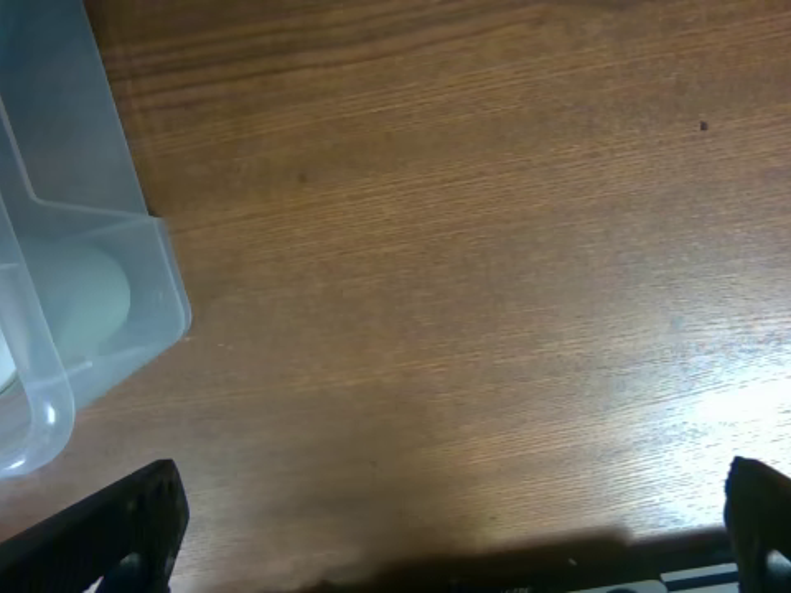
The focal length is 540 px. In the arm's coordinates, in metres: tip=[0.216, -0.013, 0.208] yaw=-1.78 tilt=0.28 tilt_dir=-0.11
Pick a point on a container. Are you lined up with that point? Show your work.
Container: at (79, 280)
Where the gripper would land: (456, 300)
Offset right in the image: about -0.191 m
Offset up in the image: about 0.016 m
Image right, in the arm's axes = (cos(yaw), sin(yaw)) = (cos(-1.78), sin(-1.78)) = (-0.208, -0.978)
Image up, in the arm's axes = (-sin(yaw), cos(yaw)) = (0.978, -0.208)
Move = offset right * image right + offset up * image up = -0.191 * (-0.208, -0.978) + 0.016 * (0.978, -0.208) = (0.055, 0.183) m
Target = tip + move = (0.216, -0.013) + (0.055, 0.183) = (0.271, 0.170) m
Distance to move = sqrt(0.055^2 + 0.183^2) = 0.191 m
Lined up (within 0.02 m)? 0.191 >= 0.02, so no
